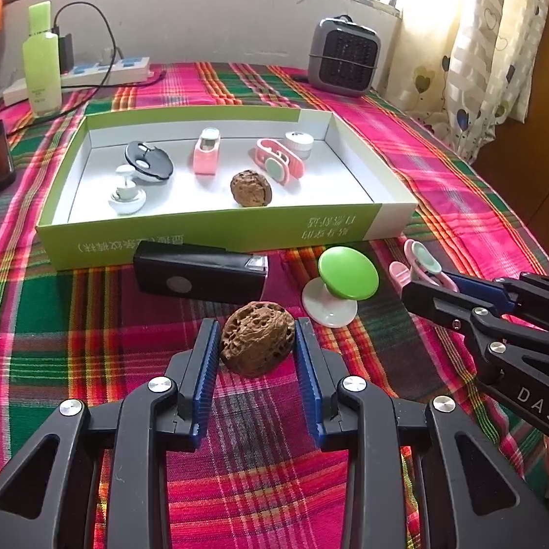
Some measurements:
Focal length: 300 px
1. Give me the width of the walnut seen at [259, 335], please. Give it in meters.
Approximately 0.031 m.
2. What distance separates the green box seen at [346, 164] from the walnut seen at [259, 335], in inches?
Close to 8.6 in.
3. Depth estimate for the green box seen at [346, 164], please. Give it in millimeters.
271 mm, roughly.
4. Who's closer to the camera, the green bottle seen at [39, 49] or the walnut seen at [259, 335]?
The nearer one is the walnut.
